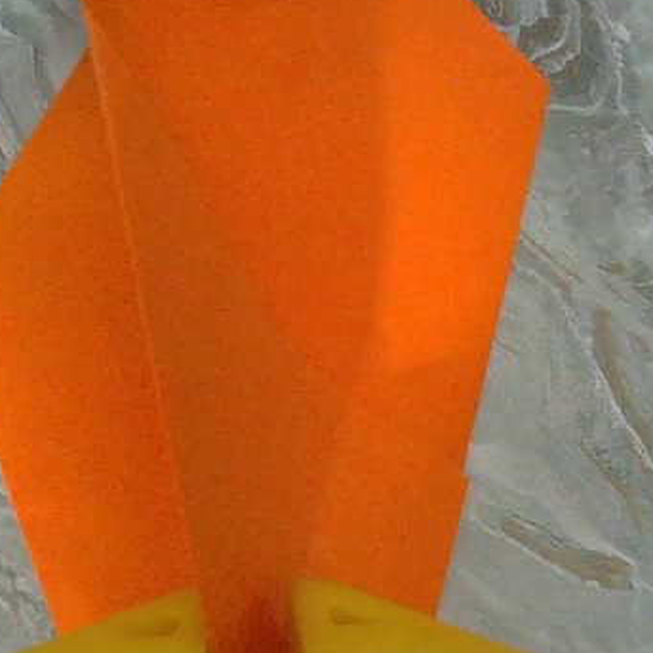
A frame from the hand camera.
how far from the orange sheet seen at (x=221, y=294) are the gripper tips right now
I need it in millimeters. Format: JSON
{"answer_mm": 49}
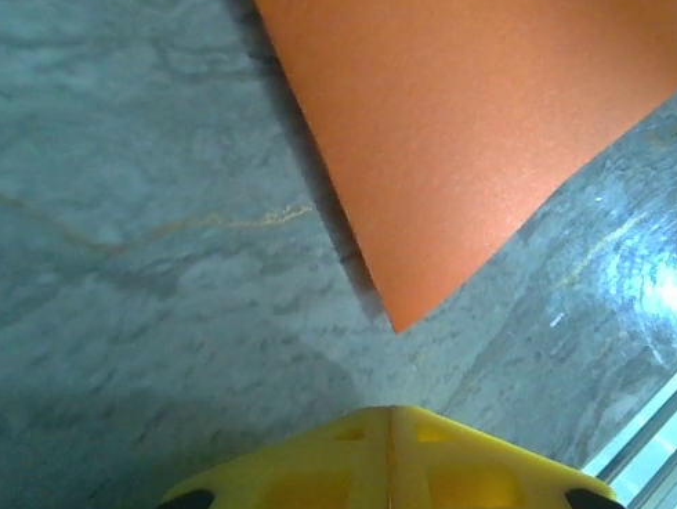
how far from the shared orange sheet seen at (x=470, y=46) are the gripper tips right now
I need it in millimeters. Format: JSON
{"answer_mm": 66}
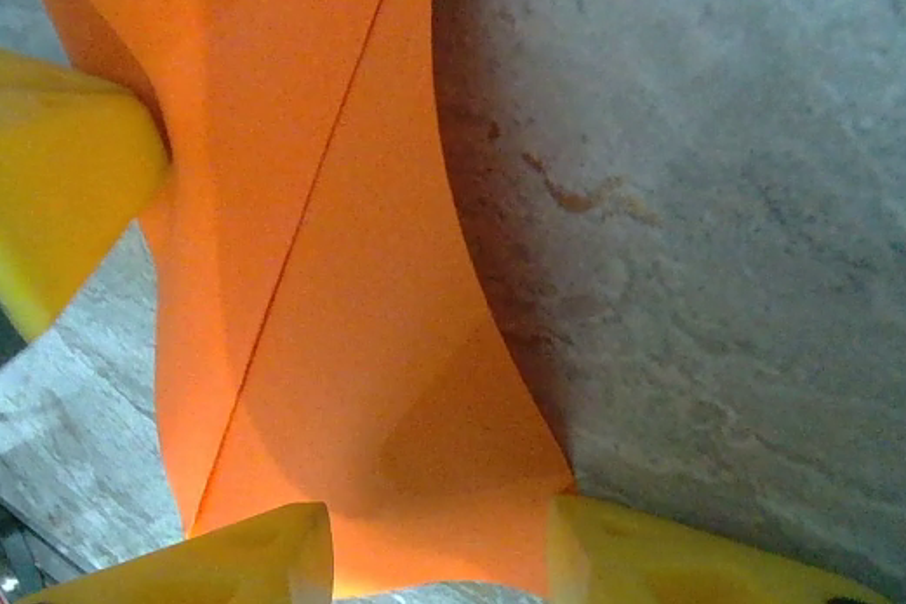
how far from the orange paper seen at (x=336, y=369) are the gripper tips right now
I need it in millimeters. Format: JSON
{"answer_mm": 29}
